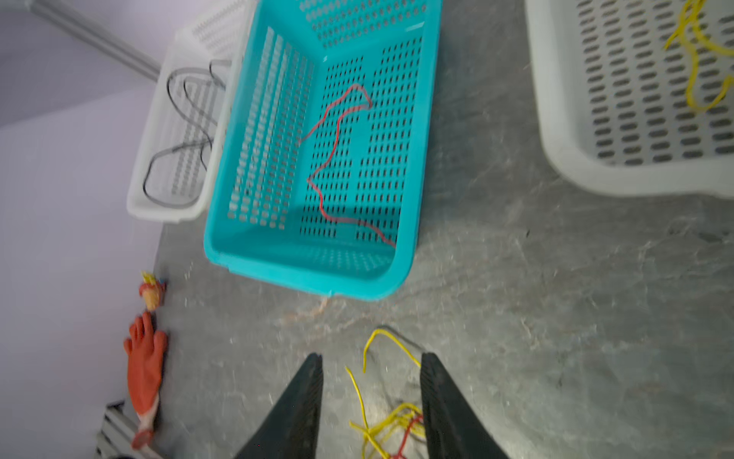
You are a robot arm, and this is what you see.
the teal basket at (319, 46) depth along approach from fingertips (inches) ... 16
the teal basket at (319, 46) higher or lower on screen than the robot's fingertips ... higher
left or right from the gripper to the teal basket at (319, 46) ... left
